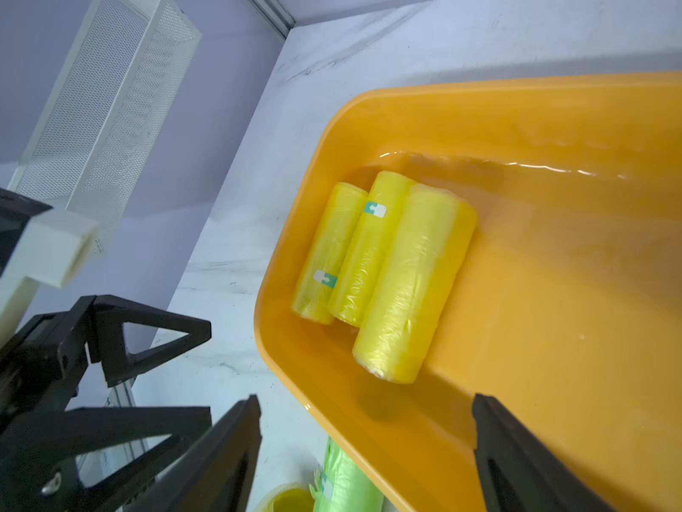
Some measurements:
Compute the depth of point (418, 346) in camera coordinates. Measure in inches. Answer in JSON.
=> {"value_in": 8.3}
Which is nearer to the camera, would you say: point (376, 42) or point (657, 381)? Answer in JSON.
=> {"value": "point (657, 381)"}
What is the distance between the camera and point (492, 419)? Measure in inches. Answer in JSON.
=> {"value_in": 3.3}
Tell me the distance from the camera to point (72, 95). Measure in inches. Answer in JSON.
=> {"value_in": 16.3}
Is point (250, 423) further away from the camera than point (445, 429)? Answer in JSON.
=> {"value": false}
Please estimate how far point (250, 423) lies from point (72, 95). Measure in inches. Answer in JSON.
=> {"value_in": 20.7}
How far are point (376, 42) and point (492, 419) from each other? Measure in inches. Answer in JSON.
=> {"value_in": 17.1}
